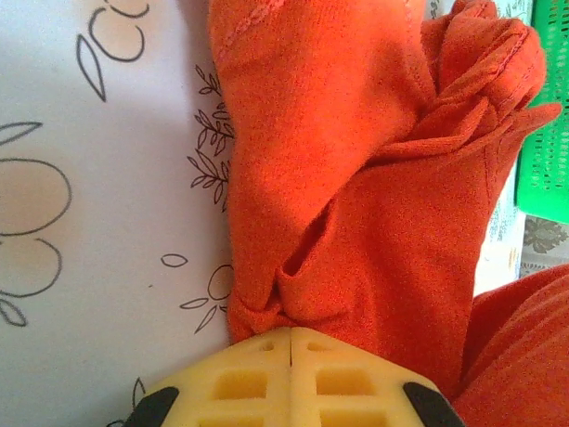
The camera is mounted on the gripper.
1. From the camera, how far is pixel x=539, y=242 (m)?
0.620
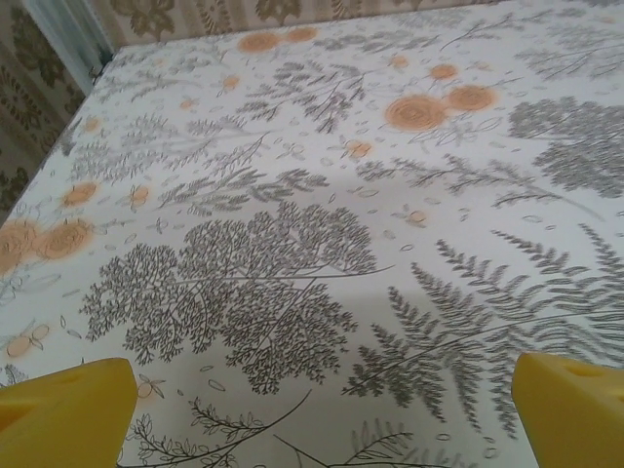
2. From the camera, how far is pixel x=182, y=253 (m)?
0.213
